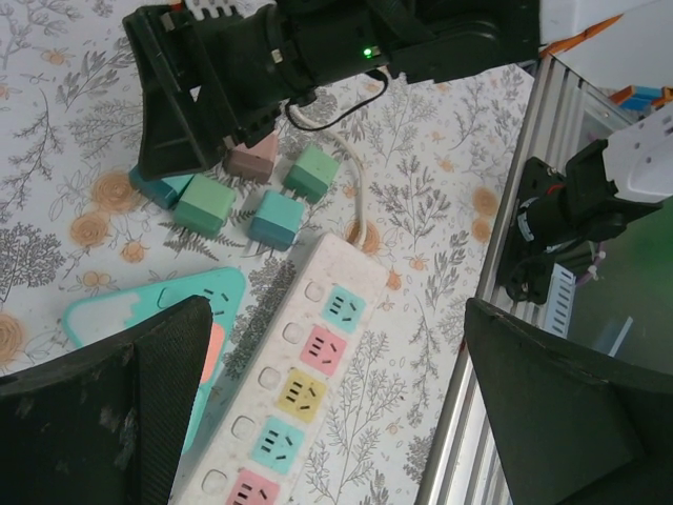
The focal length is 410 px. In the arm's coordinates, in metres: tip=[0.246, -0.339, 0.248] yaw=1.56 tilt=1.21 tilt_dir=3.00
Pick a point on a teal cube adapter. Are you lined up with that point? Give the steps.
Teal cube adapter: pixel (277, 221)
Where the gripper would land, going straight down: (250, 352)
Error right in the image ≈ 0.015 m
Error up in the image ≈ 0.117 m
Image right, in the arm's axes = (cos(yaw), sin(yaw)) = (cos(1.56), sin(1.56)) = (0.011, 1.000)
Image up, in the arm's axes = (-sin(yaw), cos(yaw)) = (-1.000, 0.011)
Move = error right × image right + error up × image up = 0.015 × (0.011, 1.000) + 0.117 × (-1.000, 0.011) = (-0.117, 0.016) m
Goal = tip + move = (0.246, -0.339) + (-0.117, 0.016) = (0.129, -0.323) m
Distance to move = √((-0.117)² + 0.016²) = 0.118 m
Lined up (within 0.02 m)? 0.118 ≥ 0.02, so no
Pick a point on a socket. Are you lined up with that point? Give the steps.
Socket: pixel (279, 442)
Where the gripper would land, going straight down: (250, 352)
Error right in the image ≈ 0.026 m
Error up in the image ≈ -0.070 m
Image right, in the arm's axes = (cos(yaw), sin(yaw)) = (cos(1.56), sin(1.56)) = (0.011, 1.000)
Image up, in the arm's axes = (-sin(yaw), cos(yaw)) = (-1.000, 0.011)
Move = error right × image right + error up × image up = 0.026 × (0.011, 1.000) + (-0.070) × (-1.000, 0.011) = (0.070, 0.025) m
Goal = tip + move = (0.246, -0.339) + (0.070, 0.025) = (0.316, -0.314) m
Distance to move = √(0.070² + 0.025²) = 0.074 m
Lined up (within 0.02 m)? 0.074 ≥ 0.02, so no
